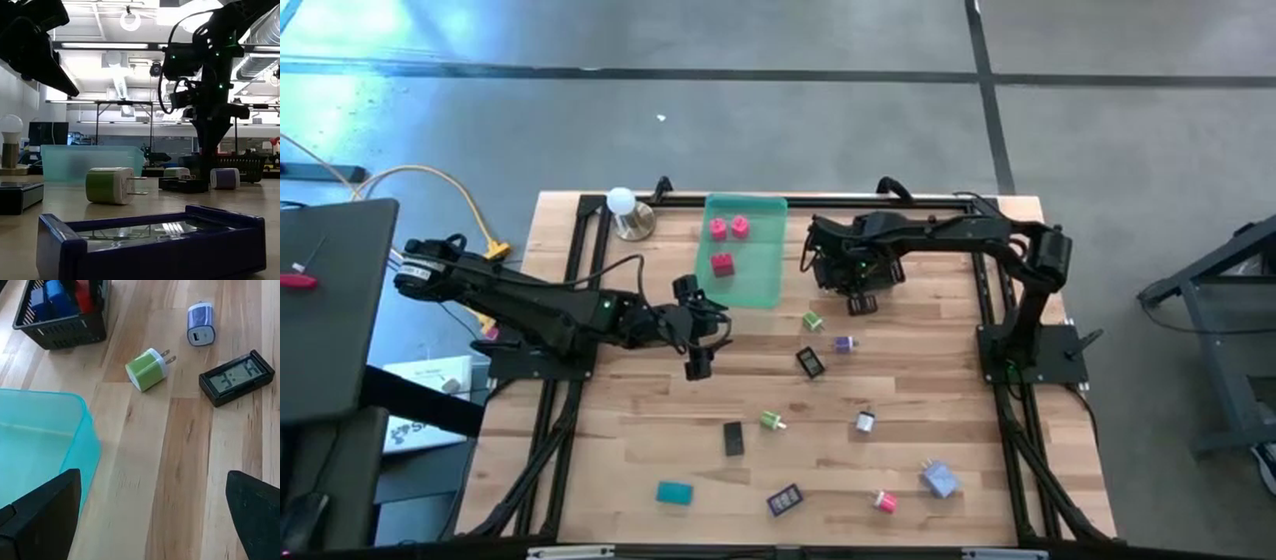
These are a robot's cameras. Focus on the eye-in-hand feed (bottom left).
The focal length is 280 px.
Q: How far ahead along the tool axis is the green-and-white plug block @ (147,369) from the TCP? Roughly is fine.
A: 20 centimetres
Q: Relative to where the hand is now, is the translucent green rectangular tray @ (68,418) left or right?
A: Left
Q: how to center the jaws on the lavender plug block @ (200,323)? left or right, up or down, how much
Roughly is fine.
A: Right 6 centimetres and up 7 centimetres
Q: Would the gripper still be short of the translucent green rectangular tray @ (68,418) after advancing 11 centimetres in the direction it points? Return a boolean.
A: True
